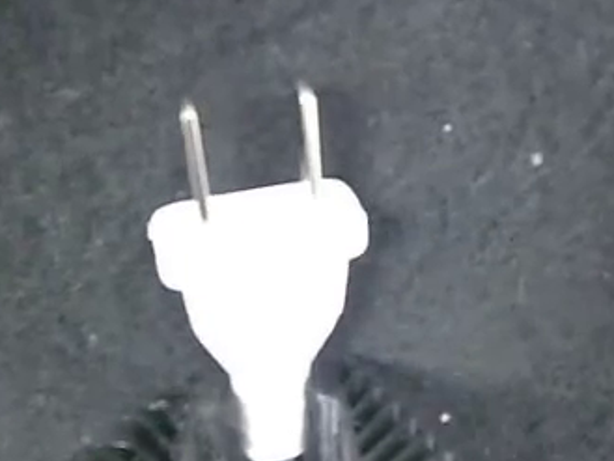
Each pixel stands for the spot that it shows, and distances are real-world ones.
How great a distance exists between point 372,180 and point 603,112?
29 millimetres

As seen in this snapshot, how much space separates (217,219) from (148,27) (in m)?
0.02

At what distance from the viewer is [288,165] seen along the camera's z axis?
0.11m

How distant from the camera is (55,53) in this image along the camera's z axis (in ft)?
0.34

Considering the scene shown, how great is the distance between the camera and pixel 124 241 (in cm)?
11.1

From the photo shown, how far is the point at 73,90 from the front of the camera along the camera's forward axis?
0.10 m

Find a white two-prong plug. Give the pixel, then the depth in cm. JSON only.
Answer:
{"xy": [260, 275], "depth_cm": 10.5}

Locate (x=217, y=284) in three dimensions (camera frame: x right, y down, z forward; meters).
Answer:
(-0.011, 0.007, 0.105)

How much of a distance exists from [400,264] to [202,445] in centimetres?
3.5

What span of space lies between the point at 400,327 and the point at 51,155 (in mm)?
51

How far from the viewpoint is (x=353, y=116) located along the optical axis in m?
0.10

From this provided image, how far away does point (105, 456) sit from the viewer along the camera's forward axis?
0.10 m

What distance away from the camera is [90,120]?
0.10 m

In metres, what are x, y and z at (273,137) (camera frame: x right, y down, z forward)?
(-0.004, -0.012, 0.106)

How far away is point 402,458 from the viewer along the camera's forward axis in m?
0.10
